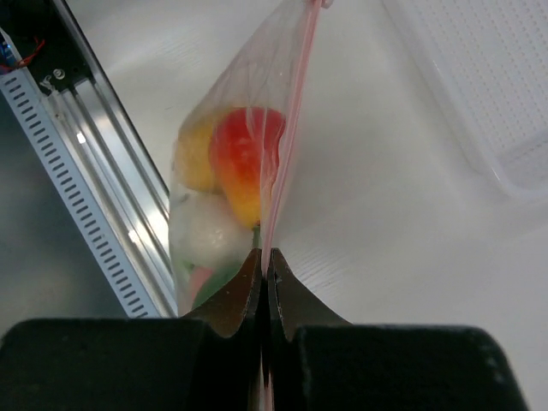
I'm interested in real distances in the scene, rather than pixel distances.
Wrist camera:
dist the spot at 455,271 to the spot at 444,210? Reply in plain English. Straight-line distance, the spot at 455,271 to the spot at 444,210: 3.3 in.
What depth would a depth sensor at the camera report for the spot at 455,271? Reply in plain English. The camera sees the spot at 455,271 at a depth of 17.9 in.
Please give distance of the spot at 459,262 from the spot at 468,167. Reply in plain English. The real-world distance between the spot at 459,262 and the spot at 468,167 is approximately 5.1 in.
Is the spot at 444,210 nearer than 23 in to the camera or not? True or false? True.
Range to the spot at 110,76? Reply in plain English. The distance between the camera and the spot at 110,76 comes out to 17.6 in.
What's the as-the-crow-flies distance from the spot at 98,123 to the spot at 110,76? Reply in plain English. The distance from the spot at 98,123 to the spot at 110,76 is 2.6 in.
Tell me the distance from the viewpoint to the spot at 459,262. Reply in plain English. The spot at 459,262 lies at roughly 17.9 in from the camera.
Distance from camera to the spot at 468,167: does it exceed 8 in? True or false? True.
